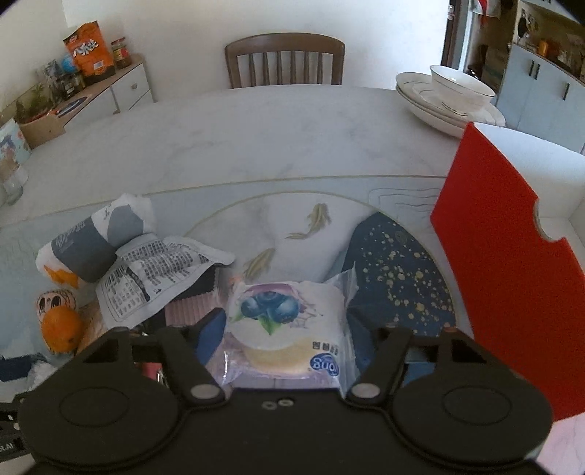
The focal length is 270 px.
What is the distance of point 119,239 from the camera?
0.584 feet

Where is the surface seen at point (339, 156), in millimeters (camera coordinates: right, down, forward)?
(62, -111, 305)

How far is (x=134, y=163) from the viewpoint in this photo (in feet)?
1.074

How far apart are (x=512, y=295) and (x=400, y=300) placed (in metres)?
0.087

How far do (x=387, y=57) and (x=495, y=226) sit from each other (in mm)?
1132

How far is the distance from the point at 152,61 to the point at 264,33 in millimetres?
485

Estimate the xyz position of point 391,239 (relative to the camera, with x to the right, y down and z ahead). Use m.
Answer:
(0.093, -0.009, 0.228)

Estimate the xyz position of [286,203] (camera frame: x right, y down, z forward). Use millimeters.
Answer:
(0, -44, 259)

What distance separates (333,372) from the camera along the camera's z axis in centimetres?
11.9

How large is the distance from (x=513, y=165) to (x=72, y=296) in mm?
345

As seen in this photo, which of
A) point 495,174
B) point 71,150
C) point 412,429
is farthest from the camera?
point 71,150

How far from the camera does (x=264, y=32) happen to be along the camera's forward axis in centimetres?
81.2

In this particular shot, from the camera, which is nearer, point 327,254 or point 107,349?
point 107,349

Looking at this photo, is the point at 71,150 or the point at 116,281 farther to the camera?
the point at 71,150

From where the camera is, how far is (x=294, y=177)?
0.930 ft

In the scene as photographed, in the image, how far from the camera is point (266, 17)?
0.759 meters

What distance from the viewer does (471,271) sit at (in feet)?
0.580

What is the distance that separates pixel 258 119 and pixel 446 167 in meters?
0.272

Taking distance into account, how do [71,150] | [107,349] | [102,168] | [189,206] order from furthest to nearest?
1. [71,150]
2. [102,168]
3. [189,206]
4. [107,349]

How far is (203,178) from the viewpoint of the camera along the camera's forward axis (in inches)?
11.42

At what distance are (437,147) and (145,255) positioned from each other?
1.237 feet

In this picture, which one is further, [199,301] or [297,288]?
[199,301]

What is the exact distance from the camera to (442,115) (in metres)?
0.299
